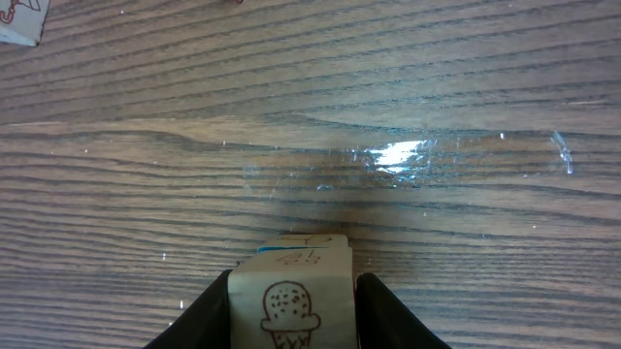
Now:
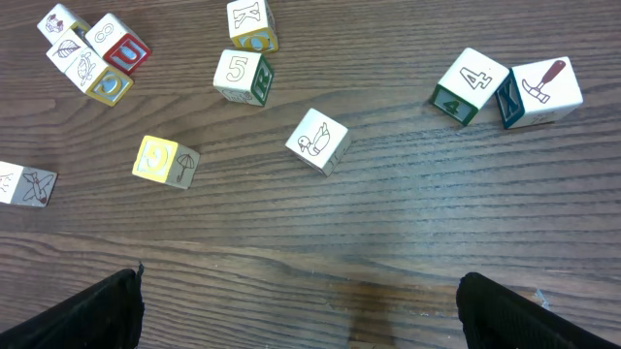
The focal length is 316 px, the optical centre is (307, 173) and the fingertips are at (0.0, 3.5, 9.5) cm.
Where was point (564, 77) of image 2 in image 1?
out of view
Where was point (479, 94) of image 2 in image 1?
out of view
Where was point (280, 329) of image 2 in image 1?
[182, 229]
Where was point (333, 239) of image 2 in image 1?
[252, 93]
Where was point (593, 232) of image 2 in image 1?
out of view
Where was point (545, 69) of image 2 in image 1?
out of view
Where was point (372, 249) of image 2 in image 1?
[309, 100]
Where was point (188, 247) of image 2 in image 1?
[44, 130]
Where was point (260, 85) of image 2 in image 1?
out of view
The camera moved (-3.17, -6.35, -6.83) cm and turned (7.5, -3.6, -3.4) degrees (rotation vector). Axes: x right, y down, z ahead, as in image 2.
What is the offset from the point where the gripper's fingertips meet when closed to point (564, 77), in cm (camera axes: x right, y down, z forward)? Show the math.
In image 1: out of view, so can't triangulate
Depth by eye ~ 17.6 cm
Right of the camera ~ 14.5 cm
Down from the camera ~ -5.4 cm
From the fingertips = (right, down, depth) - fingertips = (14.5, -5.4, 17.6) - (0.0, 3.5, 9.5) = (14.5, -8.9, 8.1) cm
If I closed now, would that point be between the fingertips? no
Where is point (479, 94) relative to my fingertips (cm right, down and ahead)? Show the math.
In image 1: out of view, so can't triangulate
Depth by eye ~ 18.4 cm
Right of the camera = (x - centre x) * depth / focal length = (479 - 307) * 18.4 / 316 = 10.0 cm
Down from the camera = (y - centre y) * depth / focal length = (94 - 173) * 18.4 / 316 = -4.6 cm
From the fingertips = (right, down, depth) - fingertips = (10.0, -4.6, 18.4) - (0.0, 3.5, 9.5) = (10.0, -8.1, 8.9) cm
If I closed now, would that point be between the fingertips? no
